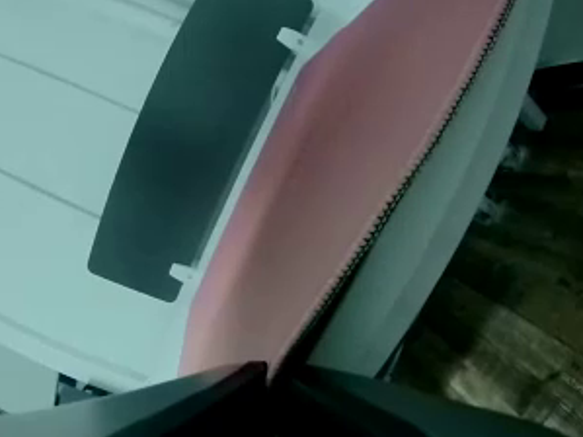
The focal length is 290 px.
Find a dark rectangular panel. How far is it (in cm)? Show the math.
Pixel: (190, 129)
Opposite edges: (143, 107), (244, 154)
Span in the image = sqrt((244 - 143)^2 + (154 - 107)^2) = 111 px
Real span ≈ 23.9 cm
Depth = focal length * real span / span in the image = 290 * 23.9 / 111 = 62.4 cm
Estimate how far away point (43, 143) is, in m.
0.60
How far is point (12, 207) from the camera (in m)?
0.61
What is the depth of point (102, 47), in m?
0.58
